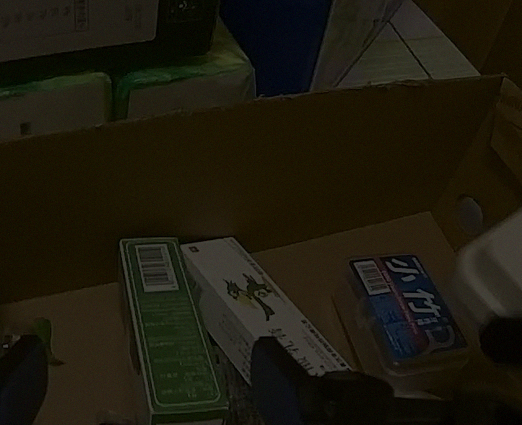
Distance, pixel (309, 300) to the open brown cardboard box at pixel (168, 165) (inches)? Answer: 5 inches
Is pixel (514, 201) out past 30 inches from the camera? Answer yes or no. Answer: no
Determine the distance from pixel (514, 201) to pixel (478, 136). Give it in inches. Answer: 2 inches
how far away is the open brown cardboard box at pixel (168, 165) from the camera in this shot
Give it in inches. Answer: 11 inches
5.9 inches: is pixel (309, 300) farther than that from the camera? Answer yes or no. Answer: yes
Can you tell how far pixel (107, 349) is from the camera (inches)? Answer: 13 inches
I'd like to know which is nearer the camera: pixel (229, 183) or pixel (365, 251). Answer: pixel (229, 183)
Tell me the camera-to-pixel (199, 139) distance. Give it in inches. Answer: 11 inches
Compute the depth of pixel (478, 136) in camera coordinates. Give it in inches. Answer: 15 inches
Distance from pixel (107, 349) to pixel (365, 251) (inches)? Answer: 7 inches
